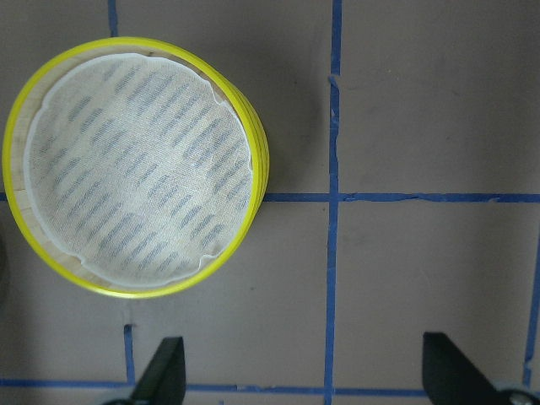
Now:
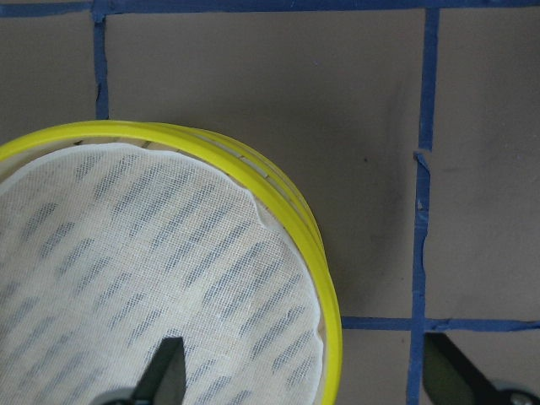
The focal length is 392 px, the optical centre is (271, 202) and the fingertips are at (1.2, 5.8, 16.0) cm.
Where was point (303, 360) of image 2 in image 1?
[246, 192]
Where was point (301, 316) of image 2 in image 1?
[243, 164]
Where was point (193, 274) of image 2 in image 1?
[177, 139]
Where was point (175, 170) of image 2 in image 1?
[164, 72]
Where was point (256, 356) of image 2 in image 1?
[217, 191]
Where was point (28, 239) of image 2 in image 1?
[73, 119]
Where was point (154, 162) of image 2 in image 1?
[152, 68]
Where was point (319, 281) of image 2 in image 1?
[249, 134]
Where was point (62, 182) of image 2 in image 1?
[95, 82]
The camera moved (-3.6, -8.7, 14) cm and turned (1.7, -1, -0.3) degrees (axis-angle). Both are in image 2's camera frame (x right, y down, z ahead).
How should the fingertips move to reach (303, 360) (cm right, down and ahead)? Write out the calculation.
In image 1: (246, 192)
Lens distortion: small
Corrected for the turn = (246, 192) rotated by (-1.7, 1, 0.3) degrees = (253, 204)
Disparity in y = 204 - 360 = -156 px
Pixels from centre = 204 - 202 = 2 px
Depth = (focal length * move down - pixels from centre * move ahead) / disparity = (392 * (-8.7) - 2 * 14) / (-156) = (-3410.4 - 28) / (-156) = -3438.4 / (-156) = 22.0 cm
Right of the camera = (x - centre x) * depth / focal length = (303 - 271) * 22.0 / 392 = 1.8 cm
Down from the camera = (y - centre y) * depth / focal length = (360 - 202) * 22.0 / 392 = 8.9 cm
Offset = (right, down, depth) - fingertips = (1.8, 8.9, 22.0) - (1.2, 5.8, 16.0) = (0.6, 3.1, 6.0) cm
Would the fingertips close on that exact spot? no
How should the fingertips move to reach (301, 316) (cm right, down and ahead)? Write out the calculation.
In image 1: (243, 164)
Lens distortion: small
Corrected for the turn = (243, 164) rotated by (-1.7, 1, 0.3) degrees = (250, 176)
Disparity in y = 176 - 316 = -140 px
Pixels from centre = 176 - 202 = -26 px
Depth = (focal length * move down - pixels from centre * move ahead) / disparity = (392 * (-8.7) - (-26) * 14) / (-140) = (-3410.4 - (-364)) / (-140) = -3046.4 / (-140) = 21.8 cm
Right of the camera = (x - centre x) * depth / focal length = (301 - 271) * 21.8 / 392 = 1.7 cm
Down from the camera = (y - centre y) * depth / focal length = (316 - 202) * 21.8 / 392 = 6.3 cm
Offset = (right, down, depth) - fingertips = (1.7, 6.3, 21.8) - (1.2, 5.8, 16.0) = (0.5, 0.5, 5.8) cm
Would the fingertips close on that exact spot? no
